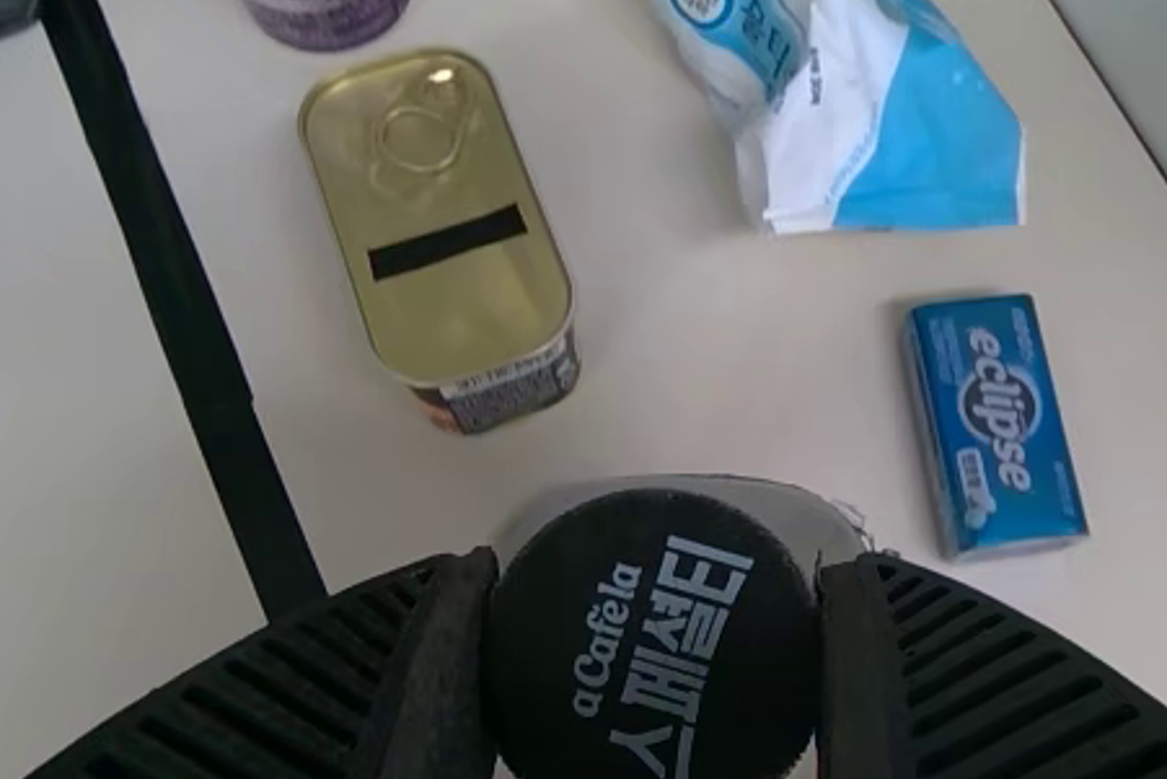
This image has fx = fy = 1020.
The small blue box is approximately 0.042 m in width.
Along its longest axis, the small blue box measures 0.078 m.
The z-distance from the camera to the small blue box is 0.299 m.
